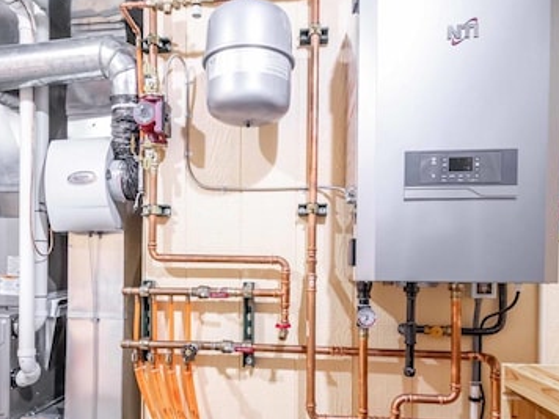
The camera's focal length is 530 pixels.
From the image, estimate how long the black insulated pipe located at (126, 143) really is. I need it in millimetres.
Roughly 324 millimetres at its longest.
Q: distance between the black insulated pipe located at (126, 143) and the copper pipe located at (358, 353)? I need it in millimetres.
My estimate is 942 millimetres.
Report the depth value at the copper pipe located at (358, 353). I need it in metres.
Its depth is about 1.488 metres.
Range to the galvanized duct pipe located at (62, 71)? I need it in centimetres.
169.9 centimetres from the camera.
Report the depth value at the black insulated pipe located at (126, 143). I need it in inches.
Depth: 64.8 inches.
